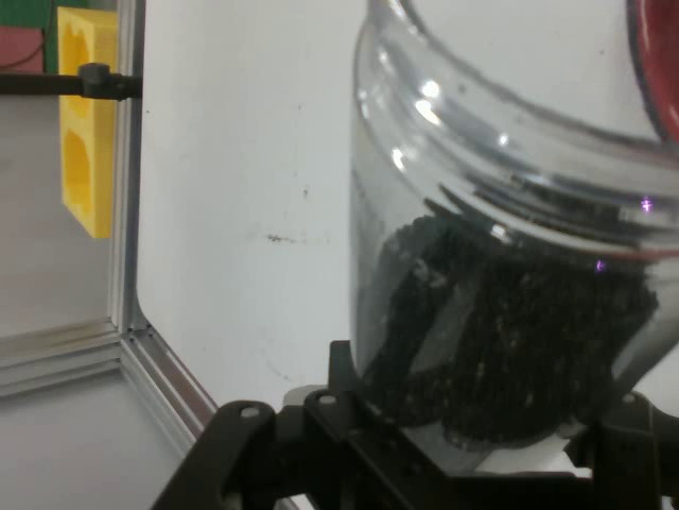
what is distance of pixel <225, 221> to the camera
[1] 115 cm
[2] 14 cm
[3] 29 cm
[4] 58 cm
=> [4]
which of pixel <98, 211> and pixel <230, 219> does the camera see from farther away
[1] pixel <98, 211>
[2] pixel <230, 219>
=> [1]
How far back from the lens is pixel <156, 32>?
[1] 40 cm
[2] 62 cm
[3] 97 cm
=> [2]
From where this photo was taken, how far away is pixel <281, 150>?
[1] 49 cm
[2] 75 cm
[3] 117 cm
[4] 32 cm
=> [1]
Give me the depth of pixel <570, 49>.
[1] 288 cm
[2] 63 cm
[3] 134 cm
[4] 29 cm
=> [4]
